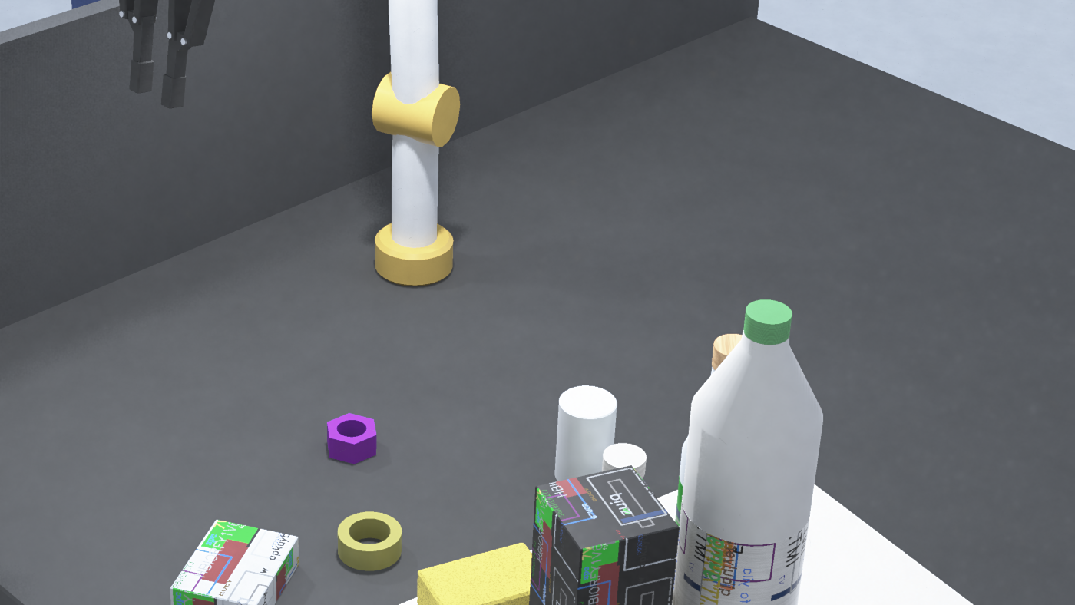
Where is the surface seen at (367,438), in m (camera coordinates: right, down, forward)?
(-0.139, 0.110, 1.750)

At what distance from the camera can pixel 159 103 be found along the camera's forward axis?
75.98 inches

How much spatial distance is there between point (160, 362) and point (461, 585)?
17.10 inches

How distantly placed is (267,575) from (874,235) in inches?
31.36

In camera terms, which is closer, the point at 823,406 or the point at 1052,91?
the point at 823,406

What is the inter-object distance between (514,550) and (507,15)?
2.590 ft

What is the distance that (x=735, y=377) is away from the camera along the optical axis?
139.8 cm

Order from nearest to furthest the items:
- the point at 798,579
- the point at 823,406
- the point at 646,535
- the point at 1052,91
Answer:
the point at 646,535 → the point at 798,579 → the point at 823,406 → the point at 1052,91

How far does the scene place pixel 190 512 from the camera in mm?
1689

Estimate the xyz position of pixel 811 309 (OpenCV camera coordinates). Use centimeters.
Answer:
(25.4, 0.6, 199.0)

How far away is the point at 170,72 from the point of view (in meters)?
1.50

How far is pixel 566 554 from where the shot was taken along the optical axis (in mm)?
1379

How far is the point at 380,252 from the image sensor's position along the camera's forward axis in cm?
198.8

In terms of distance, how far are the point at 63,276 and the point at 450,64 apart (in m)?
0.48

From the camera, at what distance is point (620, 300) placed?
6.524 ft

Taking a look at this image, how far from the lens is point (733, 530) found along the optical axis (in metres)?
1.43

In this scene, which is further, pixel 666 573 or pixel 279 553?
pixel 279 553

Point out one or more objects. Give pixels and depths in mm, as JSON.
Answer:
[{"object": "nut", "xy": [352, 438], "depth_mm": 1748}, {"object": "cylinder", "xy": [583, 431], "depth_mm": 1702}]
